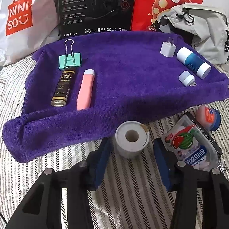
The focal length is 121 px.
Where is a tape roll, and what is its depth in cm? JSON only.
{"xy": [132, 139], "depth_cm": 10.9}
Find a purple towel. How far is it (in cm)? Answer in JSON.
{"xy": [130, 84], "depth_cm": 17.6}
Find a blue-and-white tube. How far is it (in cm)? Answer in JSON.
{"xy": [193, 63], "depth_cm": 20.7}
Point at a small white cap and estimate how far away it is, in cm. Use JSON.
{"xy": [186, 78], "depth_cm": 17.8}
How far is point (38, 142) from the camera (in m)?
0.09
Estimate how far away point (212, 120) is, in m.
0.14
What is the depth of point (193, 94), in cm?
14.5
